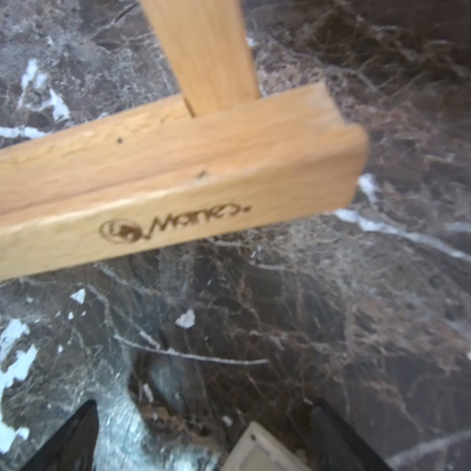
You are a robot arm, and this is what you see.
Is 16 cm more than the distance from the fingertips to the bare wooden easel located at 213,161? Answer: Yep
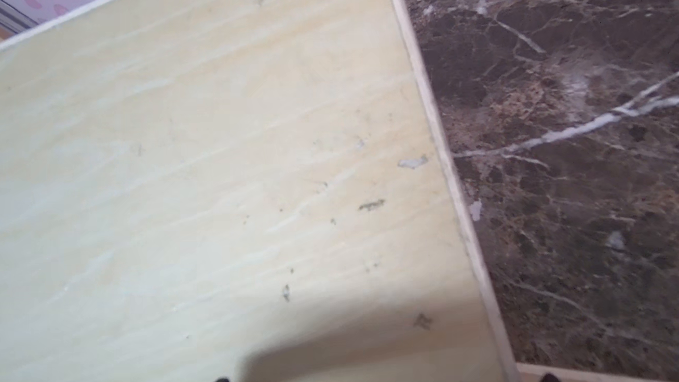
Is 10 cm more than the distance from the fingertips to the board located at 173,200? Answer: Yep
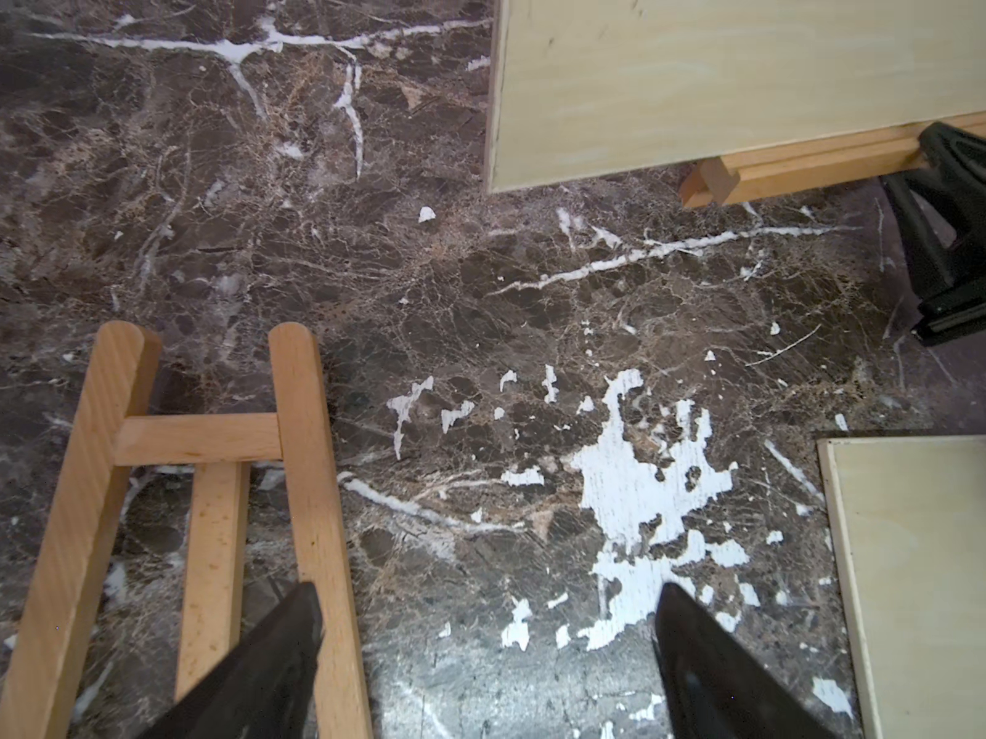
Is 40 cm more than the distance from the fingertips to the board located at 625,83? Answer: Yep
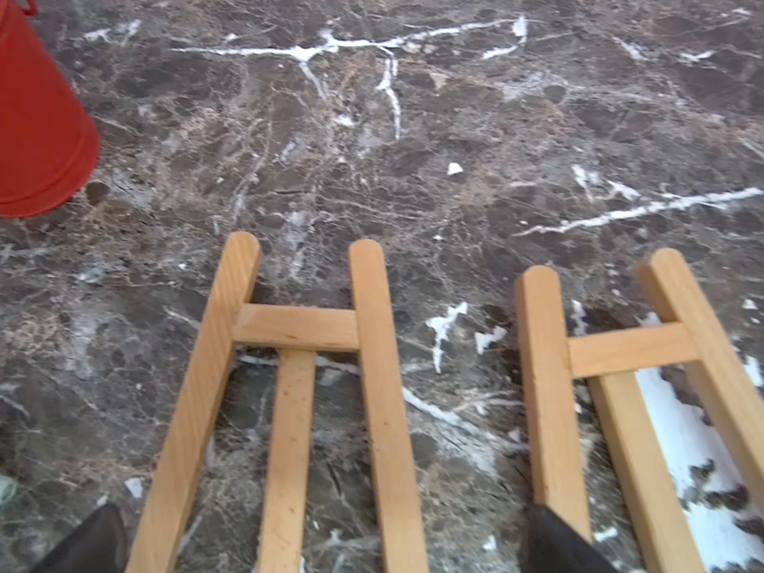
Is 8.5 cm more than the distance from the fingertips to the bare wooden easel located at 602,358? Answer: Nope
